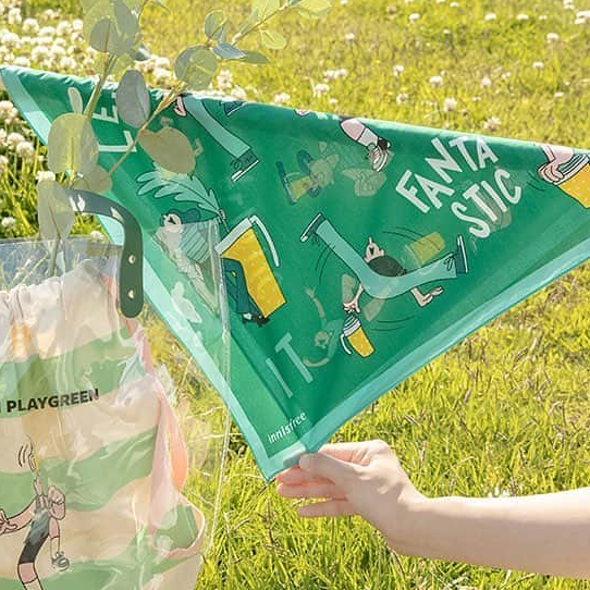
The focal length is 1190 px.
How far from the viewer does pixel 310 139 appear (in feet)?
6.96

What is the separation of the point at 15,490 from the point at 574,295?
8.32ft

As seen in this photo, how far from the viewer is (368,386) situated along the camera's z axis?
7.17 feet

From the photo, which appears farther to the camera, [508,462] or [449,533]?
[508,462]

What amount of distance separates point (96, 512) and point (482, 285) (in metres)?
0.79

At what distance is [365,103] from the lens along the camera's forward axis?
208 inches

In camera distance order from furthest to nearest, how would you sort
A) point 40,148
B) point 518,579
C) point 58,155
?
point 40,148 → point 518,579 → point 58,155

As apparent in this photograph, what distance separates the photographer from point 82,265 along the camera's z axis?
80.4 inches

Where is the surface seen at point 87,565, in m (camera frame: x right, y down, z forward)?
(-0.38, 0.49, 2.16)

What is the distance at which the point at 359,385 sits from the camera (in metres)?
2.19

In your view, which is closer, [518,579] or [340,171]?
[340,171]

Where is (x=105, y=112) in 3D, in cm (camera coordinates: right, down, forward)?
(-36, -34, 222)

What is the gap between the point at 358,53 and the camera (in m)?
6.07

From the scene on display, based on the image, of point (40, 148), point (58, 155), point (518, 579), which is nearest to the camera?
point (58, 155)

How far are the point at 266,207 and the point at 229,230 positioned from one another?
86 millimetres

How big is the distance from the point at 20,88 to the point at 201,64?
1.48 ft

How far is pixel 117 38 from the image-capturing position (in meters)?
1.92

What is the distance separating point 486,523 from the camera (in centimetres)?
194

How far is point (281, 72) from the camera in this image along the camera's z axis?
5736 mm

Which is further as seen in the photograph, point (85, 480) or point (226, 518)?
point (226, 518)

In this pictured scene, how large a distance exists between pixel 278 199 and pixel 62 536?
0.72 metres

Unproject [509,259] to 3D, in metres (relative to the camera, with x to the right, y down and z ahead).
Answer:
(0.36, -0.06, 2.04)

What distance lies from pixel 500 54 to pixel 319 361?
4.26 m
